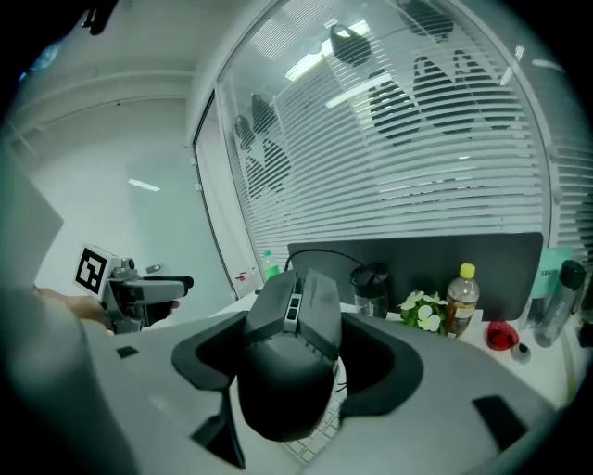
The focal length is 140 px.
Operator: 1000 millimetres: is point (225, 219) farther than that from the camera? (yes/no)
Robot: Yes
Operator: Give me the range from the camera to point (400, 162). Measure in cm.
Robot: 29.5 centimetres
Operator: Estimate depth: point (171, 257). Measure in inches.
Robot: 47.0 inches
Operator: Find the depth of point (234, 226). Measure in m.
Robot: 1.851 metres
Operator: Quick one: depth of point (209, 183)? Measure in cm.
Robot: 148.0 centimetres
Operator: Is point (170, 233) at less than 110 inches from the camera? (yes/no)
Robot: Yes
